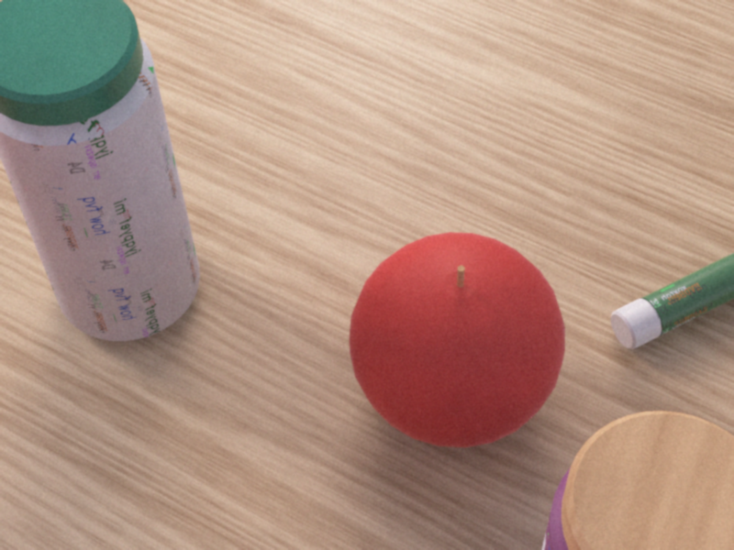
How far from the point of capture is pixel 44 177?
45.1 cm

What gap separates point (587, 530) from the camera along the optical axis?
1.164 feet

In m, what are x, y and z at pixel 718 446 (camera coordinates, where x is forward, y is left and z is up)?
(0.368, -0.098, -0.048)

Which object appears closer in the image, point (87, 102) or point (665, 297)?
point (87, 102)

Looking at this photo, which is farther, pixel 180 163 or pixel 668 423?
pixel 180 163

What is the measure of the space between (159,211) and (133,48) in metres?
0.074

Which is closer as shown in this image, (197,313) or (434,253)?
(434,253)

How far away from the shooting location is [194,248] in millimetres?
540

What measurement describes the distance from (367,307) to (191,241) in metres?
0.092

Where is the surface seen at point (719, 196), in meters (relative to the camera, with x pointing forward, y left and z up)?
(0.580, -0.154, 0.034)

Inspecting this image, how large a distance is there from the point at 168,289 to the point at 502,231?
14.7 centimetres

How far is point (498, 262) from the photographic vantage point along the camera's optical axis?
476 mm

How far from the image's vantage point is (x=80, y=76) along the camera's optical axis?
0.425 m

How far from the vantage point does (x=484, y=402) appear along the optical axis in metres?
0.465

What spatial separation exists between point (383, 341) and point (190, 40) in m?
0.236

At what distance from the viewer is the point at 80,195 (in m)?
0.458

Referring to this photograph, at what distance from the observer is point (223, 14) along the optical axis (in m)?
0.649
